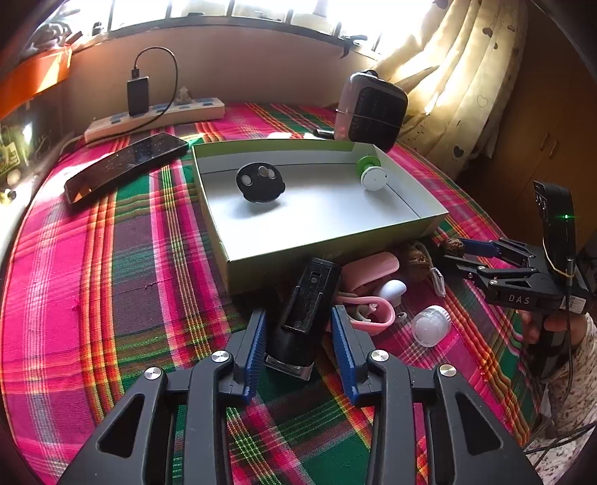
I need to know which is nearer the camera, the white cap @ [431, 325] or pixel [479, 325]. Going with the white cap @ [431, 325].
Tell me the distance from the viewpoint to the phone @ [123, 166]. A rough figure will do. Its depth is about 7 inches.
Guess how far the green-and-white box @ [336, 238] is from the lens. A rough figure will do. Approximately 6 inches.
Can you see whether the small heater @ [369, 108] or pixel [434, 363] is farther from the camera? The small heater @ [369, 108] is the more distant one.
